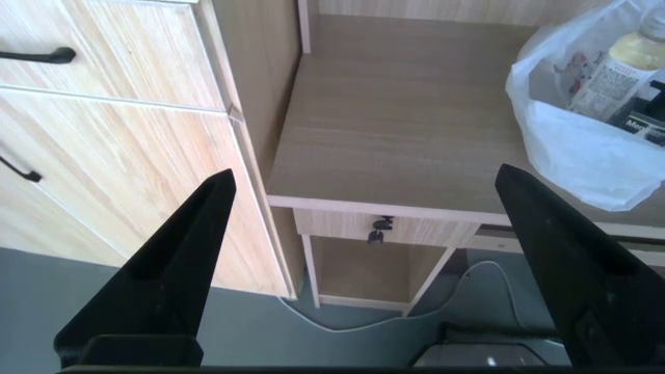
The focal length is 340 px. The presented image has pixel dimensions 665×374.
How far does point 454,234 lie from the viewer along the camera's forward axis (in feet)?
1.826

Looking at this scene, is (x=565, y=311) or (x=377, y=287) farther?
(x=377, y=287)

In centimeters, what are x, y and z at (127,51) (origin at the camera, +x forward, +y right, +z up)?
(35.7, -21.3, 15.3)

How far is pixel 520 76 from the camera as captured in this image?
0.499 meters

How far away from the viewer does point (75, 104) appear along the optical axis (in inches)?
17.32

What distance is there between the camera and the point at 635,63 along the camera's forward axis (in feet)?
1.473

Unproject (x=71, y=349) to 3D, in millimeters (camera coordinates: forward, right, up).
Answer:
(66, -50, -29)

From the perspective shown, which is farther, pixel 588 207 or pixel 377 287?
pixel 377 287

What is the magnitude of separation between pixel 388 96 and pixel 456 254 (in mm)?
788

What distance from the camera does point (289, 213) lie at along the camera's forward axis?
0.754 metres

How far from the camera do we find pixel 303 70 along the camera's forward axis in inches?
24.72

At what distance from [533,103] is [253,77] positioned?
356 millimetres

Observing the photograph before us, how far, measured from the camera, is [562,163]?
1.435 feet

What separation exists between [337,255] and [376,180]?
609 millimetres

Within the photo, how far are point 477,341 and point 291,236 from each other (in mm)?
678

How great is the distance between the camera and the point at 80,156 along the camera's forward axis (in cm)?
54.3

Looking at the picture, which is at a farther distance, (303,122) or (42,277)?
(42,277)

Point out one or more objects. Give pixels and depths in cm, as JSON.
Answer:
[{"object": "bag", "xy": [582, 156], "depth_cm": 42.6}]
